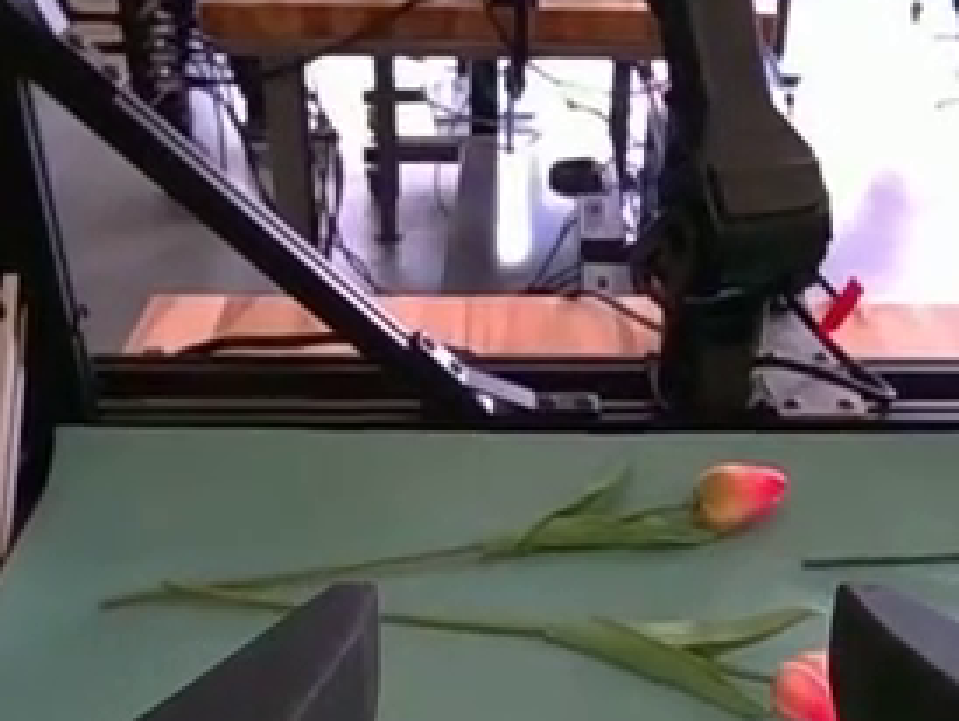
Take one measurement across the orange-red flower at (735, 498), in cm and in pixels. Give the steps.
Physical span: about 4.5 cm
Edges: (694, 498), (782, 498)
Apparent span = 782 - 694 = 88 px
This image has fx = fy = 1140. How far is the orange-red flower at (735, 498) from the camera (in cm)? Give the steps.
Distance = focal length * physical span / apparent span = 1140 * 4.5 / 88 = 58.3 cm
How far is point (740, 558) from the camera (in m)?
0.560
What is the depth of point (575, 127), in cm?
294.1
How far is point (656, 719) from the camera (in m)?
0.475
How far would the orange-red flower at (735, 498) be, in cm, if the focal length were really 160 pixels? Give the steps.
Distance = focal length * physical span / apparent span = 160 * 4.5 / 88 = 8.2 cm
